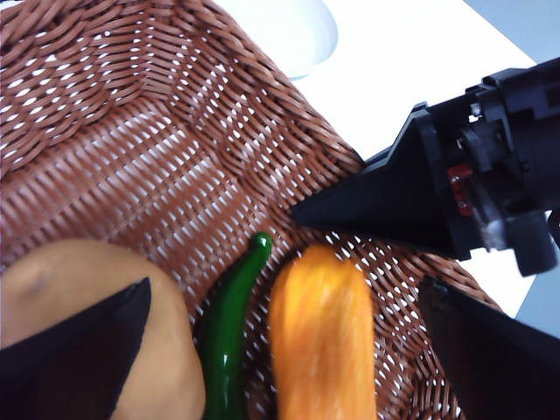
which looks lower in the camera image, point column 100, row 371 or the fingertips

Point column 100, row 371.

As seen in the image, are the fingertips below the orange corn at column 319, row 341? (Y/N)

N.

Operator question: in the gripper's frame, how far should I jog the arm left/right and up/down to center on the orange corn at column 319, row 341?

Right by 0.7in; down by 2.5in.

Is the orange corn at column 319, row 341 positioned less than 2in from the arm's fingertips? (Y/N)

N.

